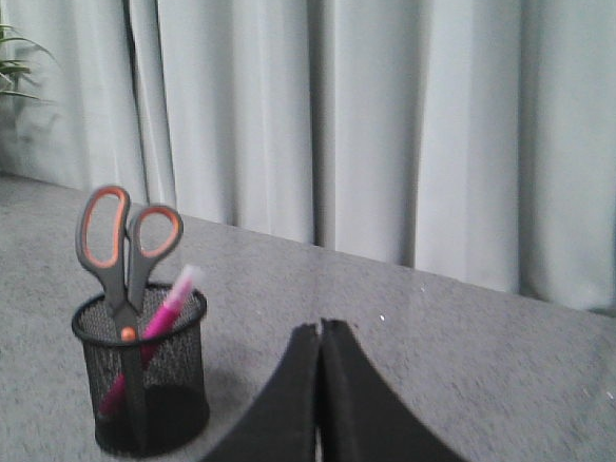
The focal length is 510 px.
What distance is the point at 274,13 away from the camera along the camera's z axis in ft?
2.134

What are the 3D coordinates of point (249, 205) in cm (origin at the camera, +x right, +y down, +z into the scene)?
(-9.4, -4.2, 83.1)

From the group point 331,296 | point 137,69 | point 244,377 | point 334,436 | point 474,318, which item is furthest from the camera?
point 137,69

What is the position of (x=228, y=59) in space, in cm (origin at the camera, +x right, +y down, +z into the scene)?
(-11.8, -25.5, 77.2)

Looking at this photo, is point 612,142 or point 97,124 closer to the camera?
point 612,142

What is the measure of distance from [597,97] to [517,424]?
34.9 centimetres

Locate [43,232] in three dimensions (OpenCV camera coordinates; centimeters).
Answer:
(-38.7, 0.2, 77.5)

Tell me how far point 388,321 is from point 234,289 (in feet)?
0.603

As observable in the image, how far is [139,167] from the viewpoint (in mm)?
896

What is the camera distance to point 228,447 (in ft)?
0.228

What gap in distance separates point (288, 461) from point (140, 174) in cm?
89.1

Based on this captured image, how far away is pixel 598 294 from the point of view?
1.944ft

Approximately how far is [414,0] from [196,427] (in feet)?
1.675

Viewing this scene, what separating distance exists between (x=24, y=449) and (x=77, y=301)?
0.224 metres

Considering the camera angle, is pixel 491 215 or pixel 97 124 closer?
pixel 491 215

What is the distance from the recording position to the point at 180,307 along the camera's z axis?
0.386 m

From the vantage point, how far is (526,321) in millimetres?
538

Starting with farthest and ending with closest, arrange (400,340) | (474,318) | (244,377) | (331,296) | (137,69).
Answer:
(137,69) → (331,296) → (474,318) → (400,340) → (244,377)

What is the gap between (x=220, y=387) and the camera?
0.434 meters

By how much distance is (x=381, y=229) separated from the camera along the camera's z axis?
687 millimetres

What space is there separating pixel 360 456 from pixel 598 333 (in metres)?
0.538

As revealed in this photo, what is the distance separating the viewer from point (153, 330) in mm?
379

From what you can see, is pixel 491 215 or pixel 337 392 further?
pixel 491 215
